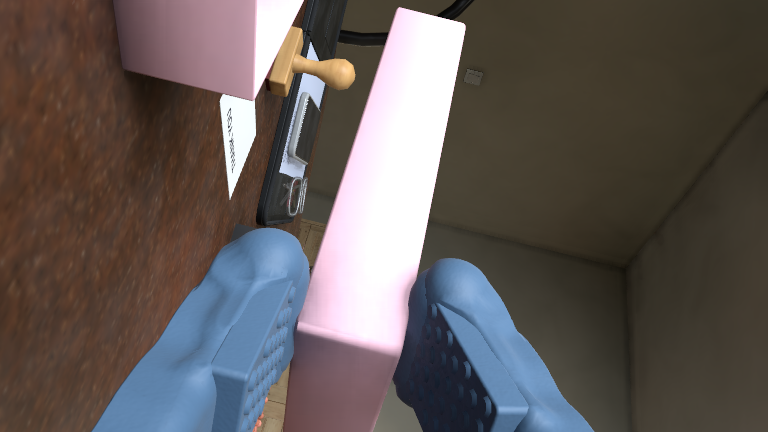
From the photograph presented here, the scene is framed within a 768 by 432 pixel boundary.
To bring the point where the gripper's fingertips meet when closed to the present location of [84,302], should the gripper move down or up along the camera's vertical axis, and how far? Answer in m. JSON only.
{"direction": "down", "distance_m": 0.024}

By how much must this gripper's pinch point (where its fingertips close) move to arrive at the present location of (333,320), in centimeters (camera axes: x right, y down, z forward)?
(-0.3, 0.0, -1.0)

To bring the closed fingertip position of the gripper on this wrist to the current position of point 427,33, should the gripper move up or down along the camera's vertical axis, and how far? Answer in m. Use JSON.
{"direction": "up", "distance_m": 0.068}

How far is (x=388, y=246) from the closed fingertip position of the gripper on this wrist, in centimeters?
1.5

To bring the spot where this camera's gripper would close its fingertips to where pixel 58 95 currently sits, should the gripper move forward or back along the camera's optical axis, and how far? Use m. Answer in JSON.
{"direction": "forward", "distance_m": 0.128}

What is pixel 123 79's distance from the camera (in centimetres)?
31.8

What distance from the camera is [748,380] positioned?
2.750 m

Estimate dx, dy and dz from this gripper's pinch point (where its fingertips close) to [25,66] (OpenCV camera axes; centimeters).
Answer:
(-11.7, -7.0, 10.2)

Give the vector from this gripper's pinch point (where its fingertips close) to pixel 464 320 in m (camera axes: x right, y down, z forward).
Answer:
(0.020, 0.000, -0.016)

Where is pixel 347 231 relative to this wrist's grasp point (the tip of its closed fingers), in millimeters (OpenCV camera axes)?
(-1, -15, 4)

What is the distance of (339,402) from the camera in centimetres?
14.2

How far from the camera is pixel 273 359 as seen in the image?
0.373 ft

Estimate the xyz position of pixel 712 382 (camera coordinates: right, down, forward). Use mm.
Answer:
(1443, 731, 3012)

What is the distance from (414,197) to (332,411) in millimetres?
49

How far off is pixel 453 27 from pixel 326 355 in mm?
103

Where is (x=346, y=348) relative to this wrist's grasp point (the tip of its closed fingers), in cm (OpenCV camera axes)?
(0.0, 0.6, -0.9)

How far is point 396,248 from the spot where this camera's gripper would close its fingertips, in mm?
15

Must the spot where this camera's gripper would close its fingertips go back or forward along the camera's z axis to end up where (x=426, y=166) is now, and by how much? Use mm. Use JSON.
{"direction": "forward", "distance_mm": 19}

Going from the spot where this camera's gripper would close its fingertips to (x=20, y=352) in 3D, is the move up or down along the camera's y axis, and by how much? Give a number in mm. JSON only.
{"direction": "down", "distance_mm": 38}
